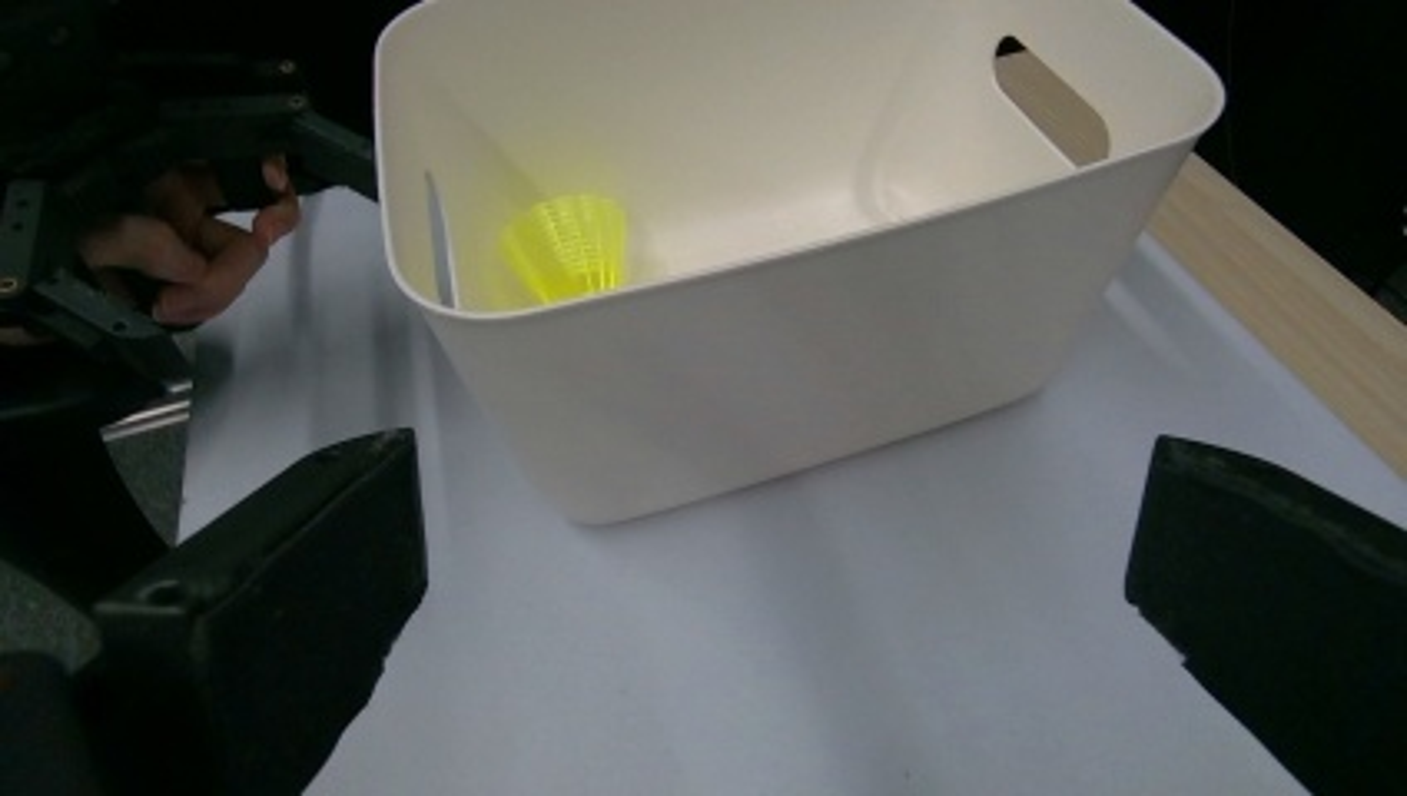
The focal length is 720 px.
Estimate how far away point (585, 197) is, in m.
0.340
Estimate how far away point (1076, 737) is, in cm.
25.2
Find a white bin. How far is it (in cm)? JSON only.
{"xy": [881, 247], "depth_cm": 19.9}
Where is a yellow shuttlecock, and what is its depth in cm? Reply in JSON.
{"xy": [565, 240], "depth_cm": 33.8}
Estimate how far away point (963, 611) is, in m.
0.280
